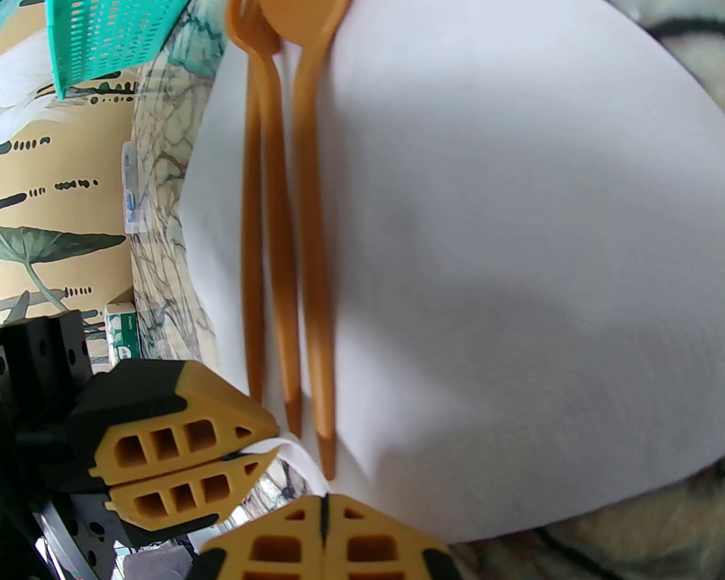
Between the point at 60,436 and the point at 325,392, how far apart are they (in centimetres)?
8.1

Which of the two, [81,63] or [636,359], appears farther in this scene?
[81,63]

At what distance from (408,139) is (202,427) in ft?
0.337

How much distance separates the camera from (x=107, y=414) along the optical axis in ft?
0.293

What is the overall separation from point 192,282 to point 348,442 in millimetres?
163

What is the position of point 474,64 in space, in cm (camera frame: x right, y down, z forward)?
(2.7, -4.1, 5.5)

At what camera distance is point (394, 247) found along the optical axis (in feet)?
0.262

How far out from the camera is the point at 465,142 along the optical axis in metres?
0.061

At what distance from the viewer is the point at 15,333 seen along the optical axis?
9.3cm

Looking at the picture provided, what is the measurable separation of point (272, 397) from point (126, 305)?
55.6 centimetres

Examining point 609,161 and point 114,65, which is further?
point 114,65

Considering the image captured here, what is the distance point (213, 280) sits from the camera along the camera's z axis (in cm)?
18.3

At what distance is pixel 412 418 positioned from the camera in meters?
0.082

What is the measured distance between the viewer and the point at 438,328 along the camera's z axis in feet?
0.240

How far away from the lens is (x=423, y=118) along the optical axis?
0.221ft

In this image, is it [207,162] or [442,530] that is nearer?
[442,530]

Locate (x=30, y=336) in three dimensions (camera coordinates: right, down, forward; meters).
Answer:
(-0.099, 0.014, 0.096)

